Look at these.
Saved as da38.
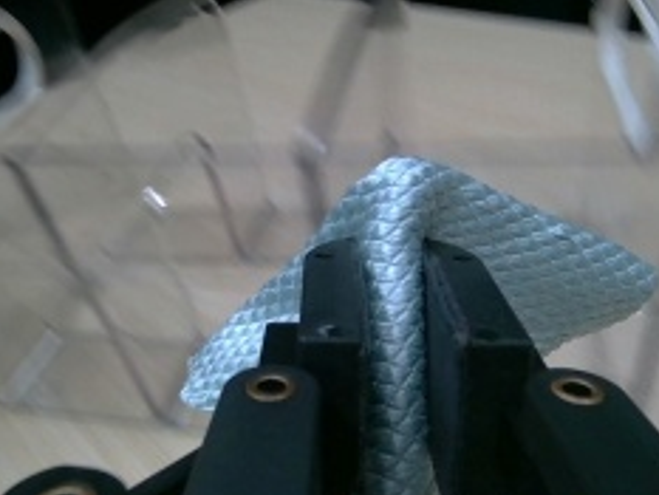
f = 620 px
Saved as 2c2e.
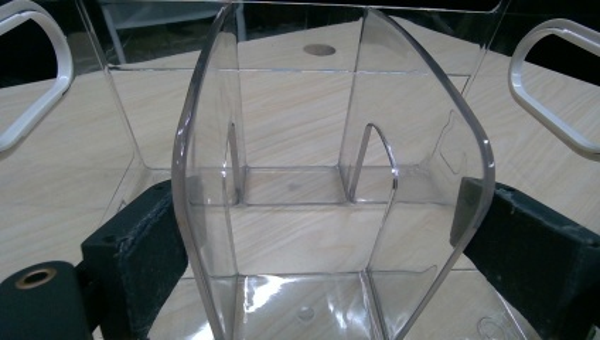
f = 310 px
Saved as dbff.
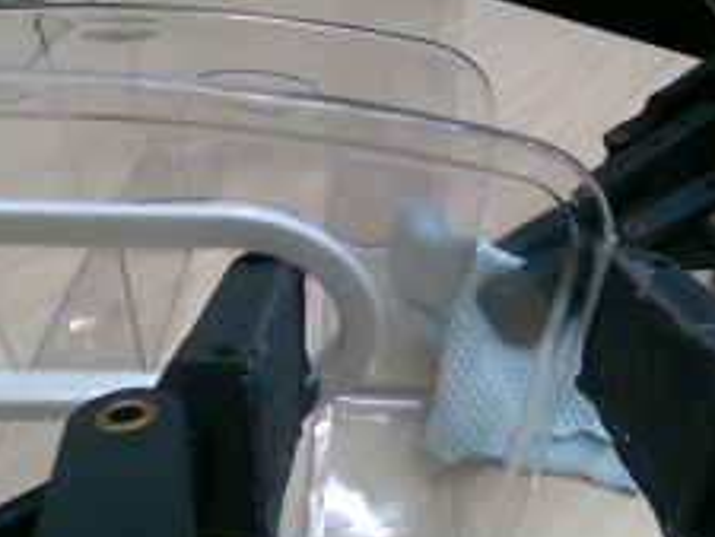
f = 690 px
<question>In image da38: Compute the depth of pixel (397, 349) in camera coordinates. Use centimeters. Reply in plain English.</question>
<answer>That's 8.9 centimeters.</answer>
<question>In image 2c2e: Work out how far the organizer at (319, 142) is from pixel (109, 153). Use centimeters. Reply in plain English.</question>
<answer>~18.2 centimeters</answer>
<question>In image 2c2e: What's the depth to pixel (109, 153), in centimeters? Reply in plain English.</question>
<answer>Its depth is about 26.1 centimeters.</answer>
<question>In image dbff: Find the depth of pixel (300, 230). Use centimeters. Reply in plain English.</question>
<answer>Roughly 8.8 centimeters.</answer>
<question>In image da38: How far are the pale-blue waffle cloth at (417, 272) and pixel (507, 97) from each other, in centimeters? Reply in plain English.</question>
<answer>It comes to 31.5 centimeters.</answer>
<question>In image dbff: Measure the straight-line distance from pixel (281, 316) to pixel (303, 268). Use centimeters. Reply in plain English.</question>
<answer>Estimated: 1.0 centimeters.</answer>
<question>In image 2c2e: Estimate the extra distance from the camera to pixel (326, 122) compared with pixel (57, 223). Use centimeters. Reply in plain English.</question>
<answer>Around 10.7 centimeters deeper.</answer>
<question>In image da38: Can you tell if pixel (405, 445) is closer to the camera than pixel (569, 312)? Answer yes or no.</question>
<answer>yes</answer>
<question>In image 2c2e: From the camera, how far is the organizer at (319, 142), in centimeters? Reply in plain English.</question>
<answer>That's 28.6 centimeters.</answer>
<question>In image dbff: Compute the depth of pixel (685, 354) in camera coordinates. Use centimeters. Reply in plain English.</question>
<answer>The depth is 7.2 centimeters.</answer>
